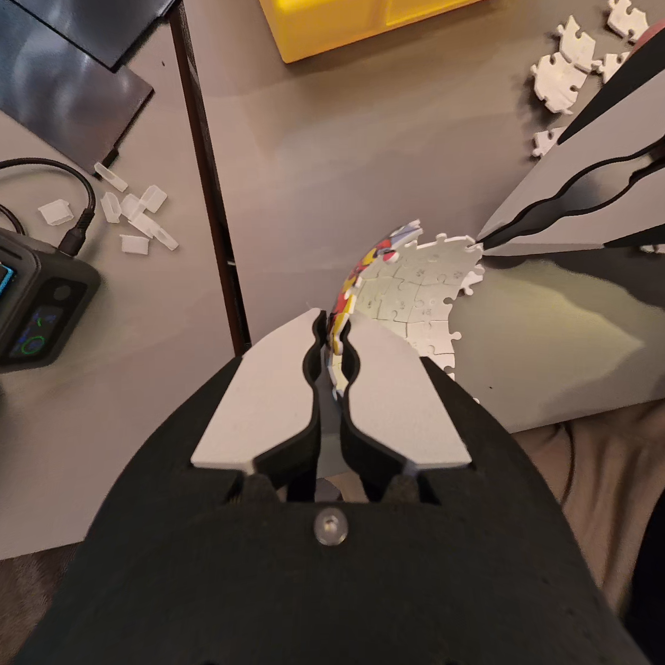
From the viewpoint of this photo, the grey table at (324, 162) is 19 centimeters away.
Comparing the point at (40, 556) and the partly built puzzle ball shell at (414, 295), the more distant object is the point at (40, 556).
